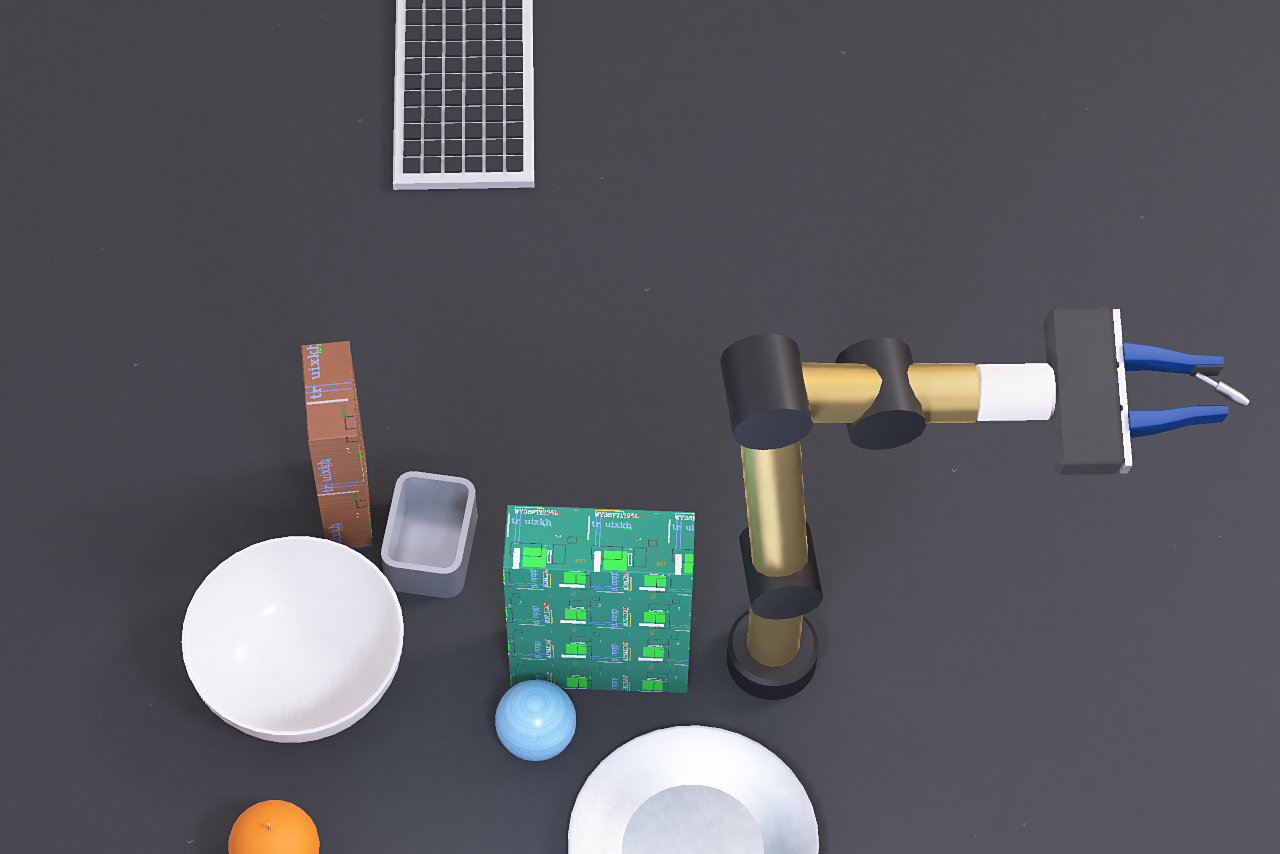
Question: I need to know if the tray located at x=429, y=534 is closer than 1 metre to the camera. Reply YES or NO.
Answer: NO.

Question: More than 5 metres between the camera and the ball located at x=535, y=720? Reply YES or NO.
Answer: NO.

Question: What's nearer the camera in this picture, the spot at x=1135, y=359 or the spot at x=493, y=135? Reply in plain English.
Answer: From the camera's viewpoint, the closer of the spot at x=1135, y=359 and the spot at x=493, y=135 is the spot at x=1135, y=359.

